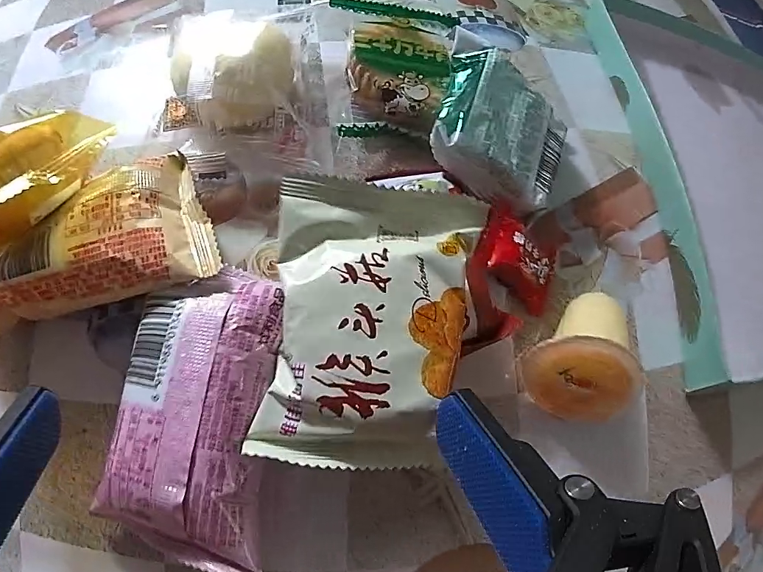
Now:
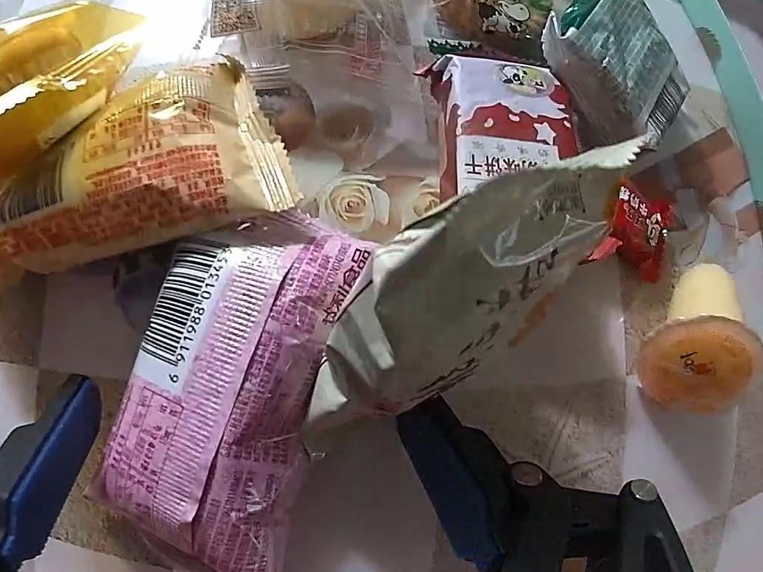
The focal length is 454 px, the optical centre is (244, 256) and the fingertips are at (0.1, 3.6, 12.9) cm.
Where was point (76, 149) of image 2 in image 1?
[59, 226]
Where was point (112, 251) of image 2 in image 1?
[88, 304]
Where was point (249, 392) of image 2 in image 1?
[212, 398]
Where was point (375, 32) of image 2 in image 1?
[291, 124]
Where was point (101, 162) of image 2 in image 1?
[78, 238]
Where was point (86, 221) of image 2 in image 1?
[68, 282]
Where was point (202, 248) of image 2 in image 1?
[163, 300]
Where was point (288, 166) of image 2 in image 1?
[214, 242]
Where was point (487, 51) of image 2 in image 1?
[390, 129]
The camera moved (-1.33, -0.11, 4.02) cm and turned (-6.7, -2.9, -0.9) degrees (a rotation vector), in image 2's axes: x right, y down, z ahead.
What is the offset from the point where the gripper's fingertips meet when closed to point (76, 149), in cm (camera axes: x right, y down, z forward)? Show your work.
Same point in image 1: (59, 226)
Lens distortion: too large to triangulate
Depth ~ 11.8 cm
Right of the camera ~ -4.7 cm
Down from the camera ~ -3.0 cm
Offset = (right, down, depth) - fingertips = (-4.7, -3.0, 11.8) - (0.1, 3.6, 12.9) = (-4.8, -6.6, -1.1) cm
Would closing now pinch that exact spot? no
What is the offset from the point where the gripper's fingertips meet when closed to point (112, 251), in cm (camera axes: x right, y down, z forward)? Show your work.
Same point in image 1: (88, 304)
Lens distortion: small
Without the rotation = (88, 304) rotated by (6.7, 2.9, 0.9) degrees = (114, 248)
Disparity in y = 248 - 251 = -3 px, too small to triangulate
Depth ~ 12.3 cm
Right of the camera = (x - centre x) * depth / focal length = (112 - 244) * 12.3 / 454 = -3.6 cm
Down from the camera = (y - centre y) * depth / focal length = (251 - 256) * 12.3 / 454 = -0.1 cm
Offset = (right, down, depth) - fingertips = (-3.6, -0.1, 12.3) - (0.1, 3.6, 12.9) = (-3.7, -3.7, -0.6) cm
Would closing now pinch that exact spot? no
